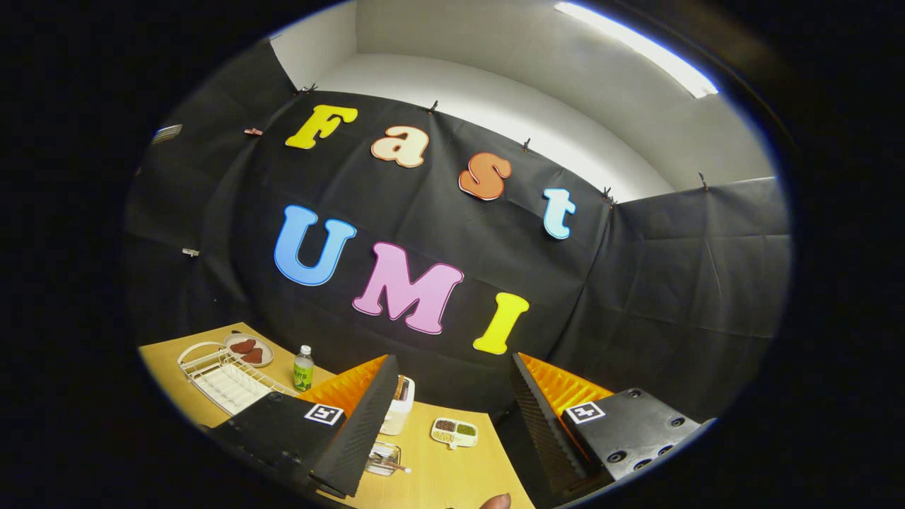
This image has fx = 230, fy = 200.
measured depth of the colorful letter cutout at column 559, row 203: 98.9 cm
